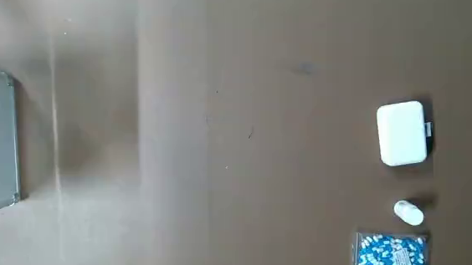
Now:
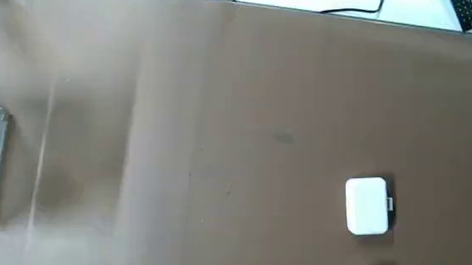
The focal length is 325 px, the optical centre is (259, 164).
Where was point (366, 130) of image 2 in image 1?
[396, 50]
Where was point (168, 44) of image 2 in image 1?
out of view
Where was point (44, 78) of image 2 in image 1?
[41, 35]
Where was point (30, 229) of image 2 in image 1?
[59, 194]
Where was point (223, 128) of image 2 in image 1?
[237, 66]
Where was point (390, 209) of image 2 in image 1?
[428, 135]
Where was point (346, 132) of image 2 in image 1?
[373, 54]
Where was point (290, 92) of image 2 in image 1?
[307, 15]
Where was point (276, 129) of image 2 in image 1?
[295, 60]
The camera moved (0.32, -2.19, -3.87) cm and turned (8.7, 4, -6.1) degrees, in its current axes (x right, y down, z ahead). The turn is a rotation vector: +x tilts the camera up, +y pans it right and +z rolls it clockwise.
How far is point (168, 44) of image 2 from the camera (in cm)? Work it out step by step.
Same point in image 1: out of view, so can't triangulate
Depth by eye ≈ 64.7 cm
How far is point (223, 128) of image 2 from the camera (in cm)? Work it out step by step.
Same point in image 1: (237, 66)
Lens distortion: small
With the camera's turn undone = (237, 66) rotated by (-8.7, -4, 6.1) degrees = (223, 114)
Shift in y = 114 − 128 = -14 px
Pixels from centre = 114 − 164 = -50 px
Depth = (focal length × move down − pixels from centre × move ahead) ÷ shift = (325 × (-2.19) − (-50) × (-3.87)) ÷ (-14) = (-711.75 − 193.5) ÷ (-14) = -905.25 ÷ (-14) = 64.7 cm
